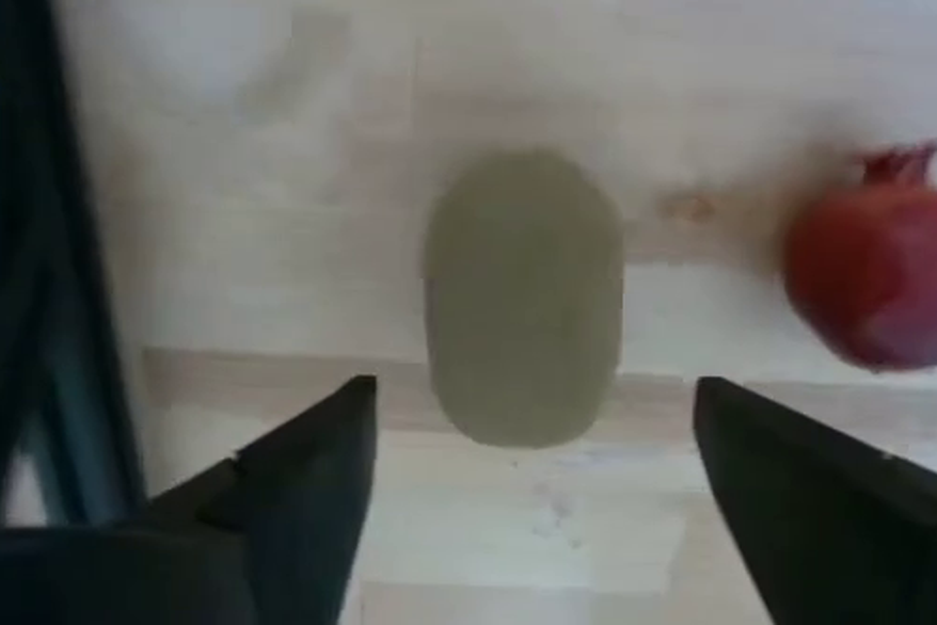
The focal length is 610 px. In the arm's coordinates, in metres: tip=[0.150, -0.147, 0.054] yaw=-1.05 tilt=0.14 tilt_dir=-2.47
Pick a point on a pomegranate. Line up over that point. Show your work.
Pomegranate: at (900, 258)
Spot straight below the gripper: (510, 251)
Offset right in the image ≈ 0.078 m
Offset up in the image ≈ 0.015 m
Image right, in the arm's axes = (cos(yaw), sin(yaw)) = (cos(-1.05), sin(-1.05)) = (0.498, -0.867)
Image up, in the arm's axes = (-sin(yaw), cos(yaw)) = (0.867, 0.498)
Move = offset right × image right + offset up × image up = 0.078 × (0.498, -0.867) + 0.015 × (0.867, 0.498) = (0.052, -0.060) m
New position = tip + move = (0.150, -0.147) + (0.052, -0.060) = (0.202, -0.207) m
Distance to move = √(0.052² + (-0.060)²) = 0.079 m
Lined up to begin with (within 0.02 m)? 0.079 ≥ 0.02, so no
